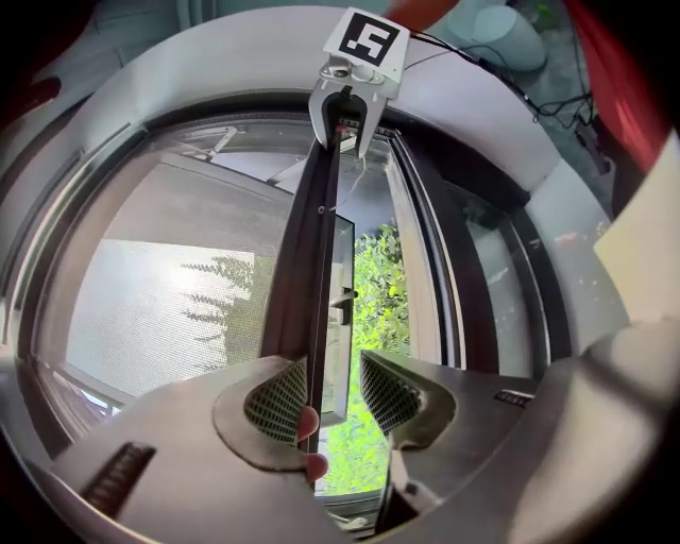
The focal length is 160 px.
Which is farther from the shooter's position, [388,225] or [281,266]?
[388,225]

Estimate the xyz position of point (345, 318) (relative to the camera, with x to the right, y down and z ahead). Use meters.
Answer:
(0.025, 0.137, 0.471)

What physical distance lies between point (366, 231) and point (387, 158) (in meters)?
0.39

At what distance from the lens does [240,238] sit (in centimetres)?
40.4

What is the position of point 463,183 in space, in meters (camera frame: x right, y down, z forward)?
(0.439, -0.312, 0.432)

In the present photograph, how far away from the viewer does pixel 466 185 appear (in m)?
0.44

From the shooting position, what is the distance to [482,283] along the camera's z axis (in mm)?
162

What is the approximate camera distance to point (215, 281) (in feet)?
1.09

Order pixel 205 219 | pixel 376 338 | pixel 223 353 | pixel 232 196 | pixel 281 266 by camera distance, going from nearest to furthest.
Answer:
pixel 281 266 → pixel 223 353 → pixel 205 219 → pixel 232 196 → pixel 376 338

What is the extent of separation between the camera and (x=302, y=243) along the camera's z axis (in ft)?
0.41

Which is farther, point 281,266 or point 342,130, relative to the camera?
point 342,130

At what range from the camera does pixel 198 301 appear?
0.30 m

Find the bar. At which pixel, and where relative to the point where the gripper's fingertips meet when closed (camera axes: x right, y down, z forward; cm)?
(325, 245), offset (-1.7, -7.5, 1.7)

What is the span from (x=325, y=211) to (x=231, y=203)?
1.478ft

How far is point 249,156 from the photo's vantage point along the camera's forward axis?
0.39 m

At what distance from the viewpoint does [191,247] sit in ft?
1.05

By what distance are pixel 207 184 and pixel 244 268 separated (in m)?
0.32

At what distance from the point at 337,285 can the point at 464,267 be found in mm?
390
